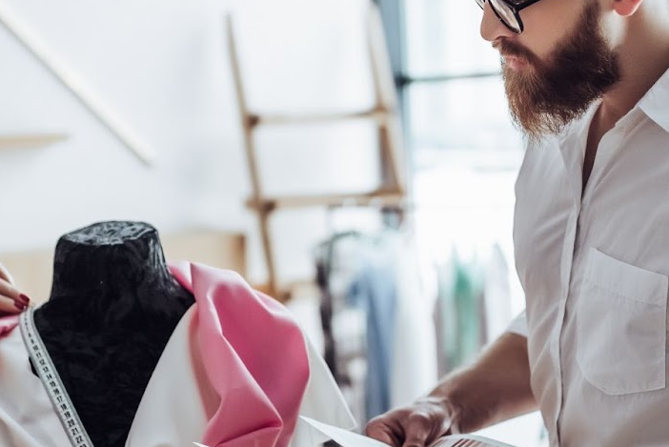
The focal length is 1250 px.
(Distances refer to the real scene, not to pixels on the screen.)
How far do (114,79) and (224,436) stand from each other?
3731 mm

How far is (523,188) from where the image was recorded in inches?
64.8

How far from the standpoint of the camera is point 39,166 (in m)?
4.78

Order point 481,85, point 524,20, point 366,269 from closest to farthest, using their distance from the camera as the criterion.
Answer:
1. point 524,20
2. point 366,269
3. point 481,85

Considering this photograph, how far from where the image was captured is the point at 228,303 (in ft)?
4.83

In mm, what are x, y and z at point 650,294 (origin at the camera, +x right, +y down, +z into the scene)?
(332, 75, 1359)

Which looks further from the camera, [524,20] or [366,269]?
[366,269]

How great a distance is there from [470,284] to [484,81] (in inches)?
42.3

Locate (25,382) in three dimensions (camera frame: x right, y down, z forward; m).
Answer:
(-0.36, 0.19, 1.44)

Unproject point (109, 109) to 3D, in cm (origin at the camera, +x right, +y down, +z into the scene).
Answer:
(-89, -45, 491)

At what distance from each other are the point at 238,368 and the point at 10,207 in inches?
140

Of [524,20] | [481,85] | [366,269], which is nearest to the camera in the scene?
[524,20]

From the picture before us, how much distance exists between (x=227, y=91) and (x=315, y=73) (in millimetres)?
427

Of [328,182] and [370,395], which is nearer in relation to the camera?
[370,395]

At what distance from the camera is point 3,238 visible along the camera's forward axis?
186 inches

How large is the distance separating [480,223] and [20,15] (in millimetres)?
1989

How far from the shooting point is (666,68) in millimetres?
1438

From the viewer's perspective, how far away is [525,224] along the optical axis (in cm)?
160

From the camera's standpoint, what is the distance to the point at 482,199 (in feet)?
16.9

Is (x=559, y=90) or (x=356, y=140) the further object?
(x=356, y=140)

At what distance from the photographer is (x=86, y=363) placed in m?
1.44

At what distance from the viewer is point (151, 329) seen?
4.77 feet

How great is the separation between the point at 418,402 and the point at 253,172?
11.0ft
